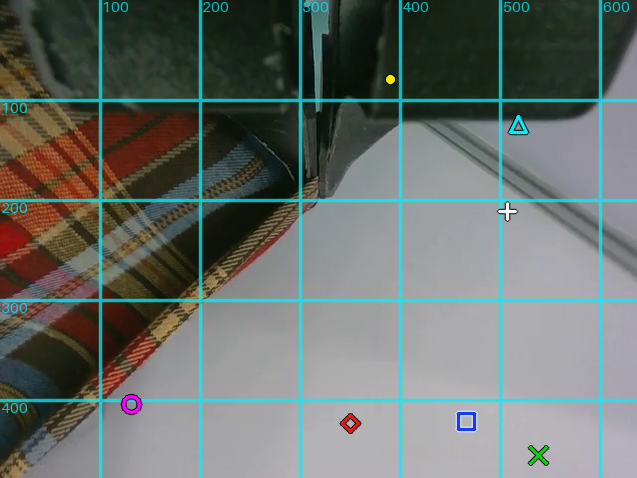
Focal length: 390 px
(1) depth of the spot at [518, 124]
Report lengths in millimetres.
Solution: 579 millimetres
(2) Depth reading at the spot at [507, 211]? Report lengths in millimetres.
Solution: 650 millimetres
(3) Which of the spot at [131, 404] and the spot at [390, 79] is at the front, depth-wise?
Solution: The spot at [390, 79]
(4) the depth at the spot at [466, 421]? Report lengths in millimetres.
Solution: 521 millimetres
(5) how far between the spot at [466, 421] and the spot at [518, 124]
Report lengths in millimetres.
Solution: 433 millimetres
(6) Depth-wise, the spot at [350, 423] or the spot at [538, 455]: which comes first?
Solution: The spot at [538, 455]
